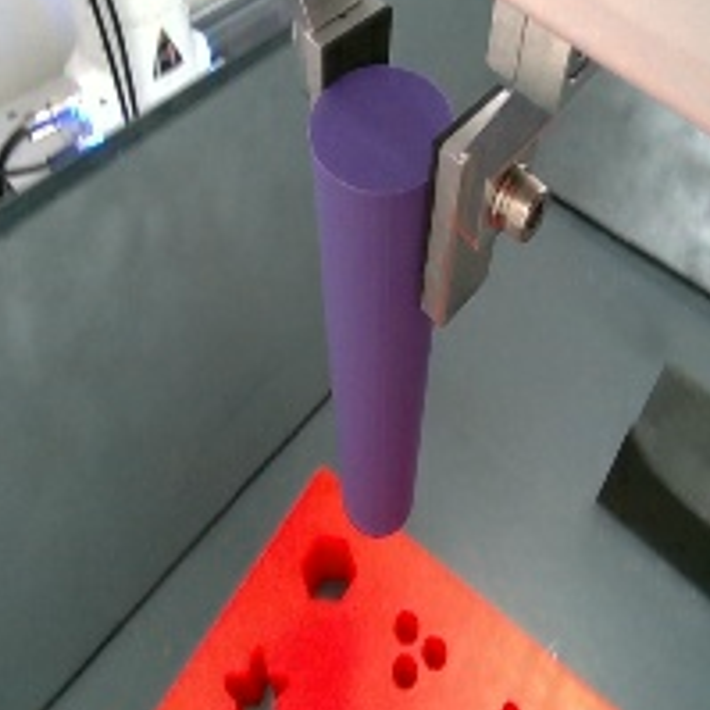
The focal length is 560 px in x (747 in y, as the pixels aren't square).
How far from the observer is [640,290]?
552 millimetres

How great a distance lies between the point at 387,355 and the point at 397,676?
0.24m

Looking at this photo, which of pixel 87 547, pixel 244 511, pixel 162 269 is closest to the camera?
pixel 87 547

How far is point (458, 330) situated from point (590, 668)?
0.24 metres

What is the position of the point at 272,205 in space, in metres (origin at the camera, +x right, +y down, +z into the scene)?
(-0.068, -0.093, 0.462)

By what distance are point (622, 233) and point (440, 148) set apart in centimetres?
53.5

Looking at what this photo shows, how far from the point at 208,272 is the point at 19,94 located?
0.53 m

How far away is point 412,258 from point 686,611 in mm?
380

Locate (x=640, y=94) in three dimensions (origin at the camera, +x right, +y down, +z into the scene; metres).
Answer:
(0.297, -0.203, 0.572)

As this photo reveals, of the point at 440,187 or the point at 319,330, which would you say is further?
the point at 319,330

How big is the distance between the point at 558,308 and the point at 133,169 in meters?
0.39

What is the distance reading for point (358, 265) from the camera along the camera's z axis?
13.4 cm

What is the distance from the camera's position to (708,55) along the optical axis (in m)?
0.06

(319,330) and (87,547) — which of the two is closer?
(87,547)

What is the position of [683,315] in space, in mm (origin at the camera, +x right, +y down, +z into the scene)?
(318, -29, 534)

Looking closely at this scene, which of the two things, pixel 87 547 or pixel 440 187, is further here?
pixel 87 547

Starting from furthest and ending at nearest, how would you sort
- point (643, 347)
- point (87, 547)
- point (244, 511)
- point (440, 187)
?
1. point (643, 347)
2. point (244, 511)
3. point (87, 547)
4. point (440, 187)

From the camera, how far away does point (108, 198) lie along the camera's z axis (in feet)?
1.30

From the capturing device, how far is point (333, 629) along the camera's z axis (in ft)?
1.14

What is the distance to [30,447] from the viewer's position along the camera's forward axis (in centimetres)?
36.8

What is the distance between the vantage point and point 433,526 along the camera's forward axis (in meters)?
0.43

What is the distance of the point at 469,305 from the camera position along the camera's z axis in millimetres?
546

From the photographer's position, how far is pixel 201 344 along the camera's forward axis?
16.91 inches
